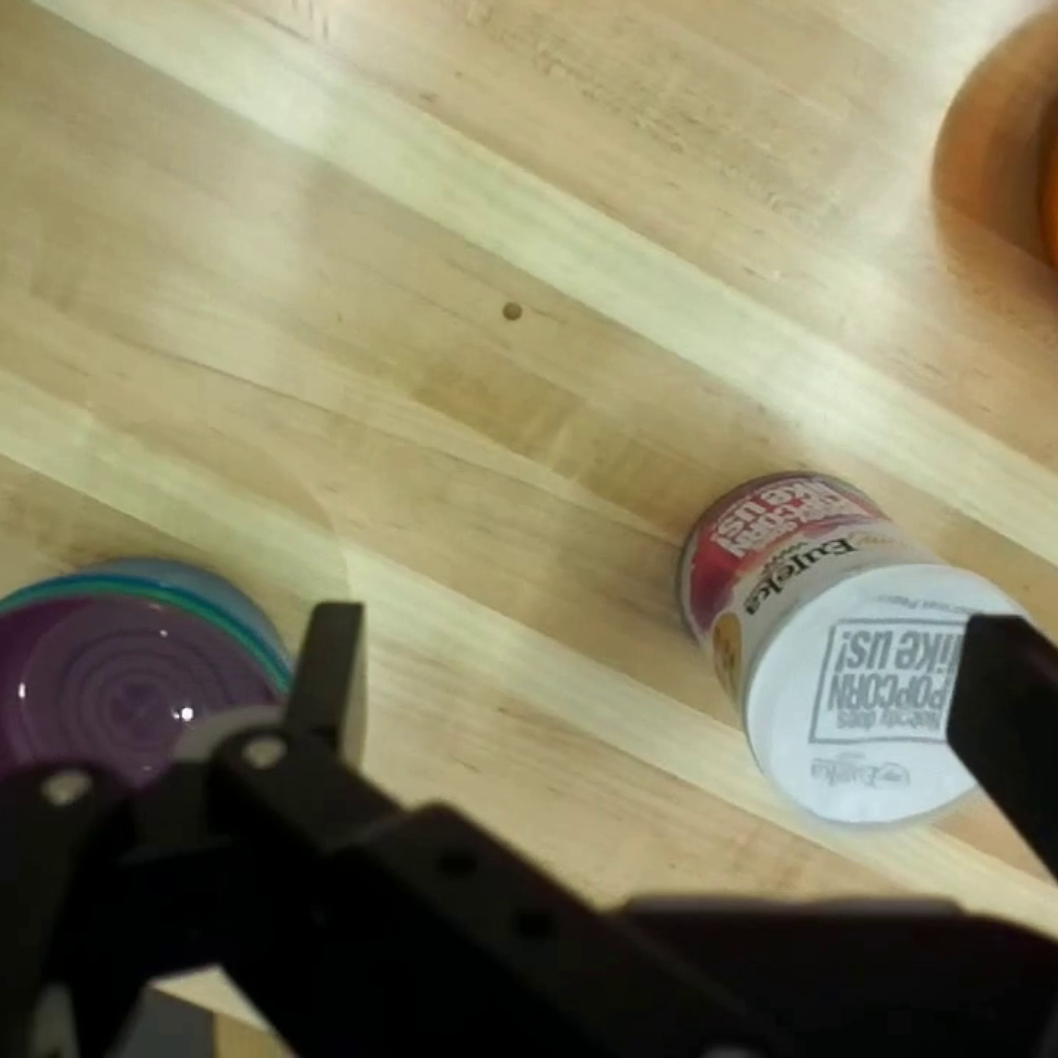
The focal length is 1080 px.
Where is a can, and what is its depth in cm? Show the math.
Pixel: (826, 607)
Edges: (758, 764), (915, 542)
Apparent size = sqrt((915 - 758)^2 + (764 - 542)^2) = 272 px
Real size ≈ 7.2 cm
Distance from the camera = focal length * real size / apparent size = 1080 * 7.2 / 272 = 28.6 cm
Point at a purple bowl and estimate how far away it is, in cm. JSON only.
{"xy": [75, 681], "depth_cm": 35.1}
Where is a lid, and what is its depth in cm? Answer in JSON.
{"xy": [853, 673], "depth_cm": 28.1}
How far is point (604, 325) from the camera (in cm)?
34.0
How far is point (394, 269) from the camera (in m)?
0.33
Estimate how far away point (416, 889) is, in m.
0.09
